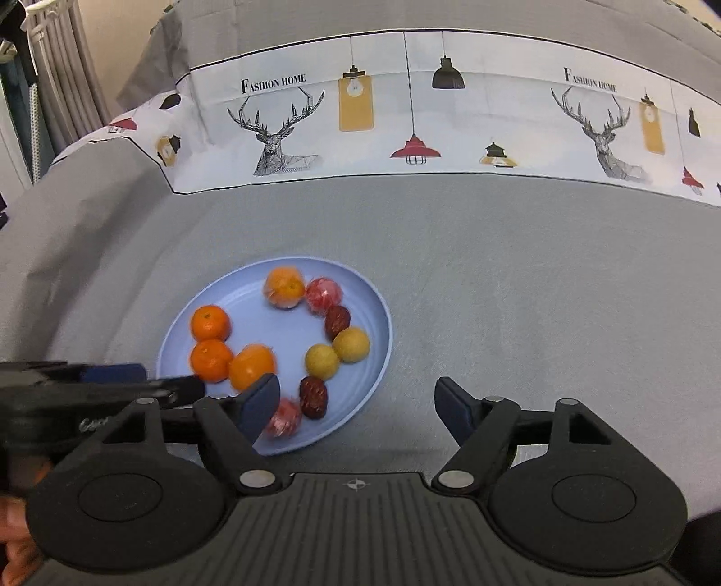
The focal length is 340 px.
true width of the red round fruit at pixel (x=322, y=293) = 3.2 cm
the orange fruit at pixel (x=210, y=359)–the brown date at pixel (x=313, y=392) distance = 9.2 cm
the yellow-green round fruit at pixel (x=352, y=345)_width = 2.7 cm
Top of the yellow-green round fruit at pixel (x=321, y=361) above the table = 2.5 cm
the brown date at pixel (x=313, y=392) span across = 2.0 cm
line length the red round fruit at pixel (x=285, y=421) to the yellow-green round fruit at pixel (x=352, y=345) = 7.7 cm
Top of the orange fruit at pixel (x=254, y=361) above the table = 3.3 cm
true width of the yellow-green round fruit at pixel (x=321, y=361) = 2.6 cm
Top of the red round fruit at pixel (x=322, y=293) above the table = 2.6 cm
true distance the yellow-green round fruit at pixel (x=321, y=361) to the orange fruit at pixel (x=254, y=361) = 5.1 cm
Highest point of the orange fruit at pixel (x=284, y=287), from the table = 3.2 cm
